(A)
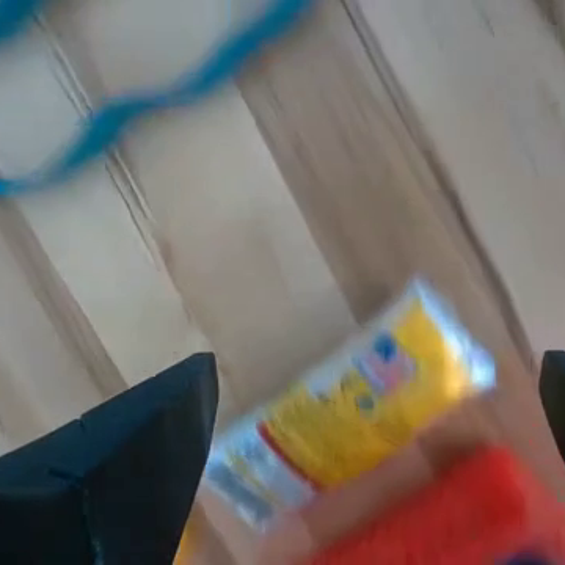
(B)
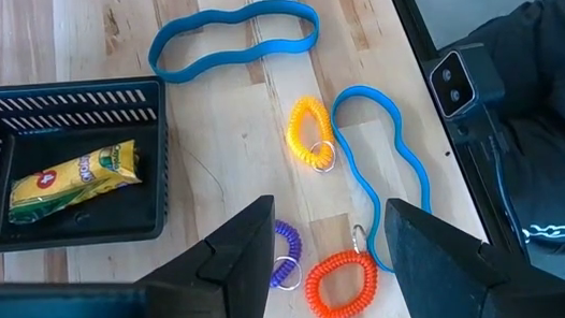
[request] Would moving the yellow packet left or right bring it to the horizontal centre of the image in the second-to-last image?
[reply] Left
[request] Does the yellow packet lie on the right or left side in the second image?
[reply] Left
